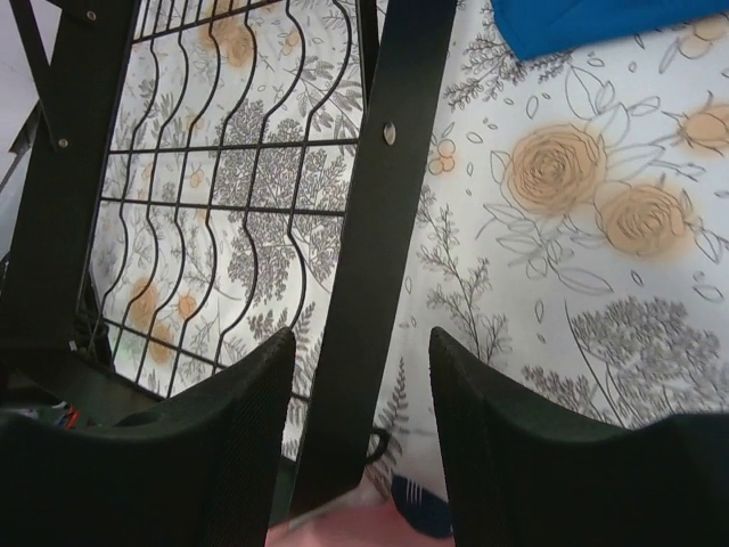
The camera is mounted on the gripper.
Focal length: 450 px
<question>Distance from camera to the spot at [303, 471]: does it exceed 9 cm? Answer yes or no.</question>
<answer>Yes</answer>
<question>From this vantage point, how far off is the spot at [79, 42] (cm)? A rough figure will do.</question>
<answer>32</answer>
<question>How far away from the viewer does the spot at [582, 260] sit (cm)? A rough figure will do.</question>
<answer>18</answer>
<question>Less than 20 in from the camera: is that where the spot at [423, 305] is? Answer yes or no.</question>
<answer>Yes</answer>
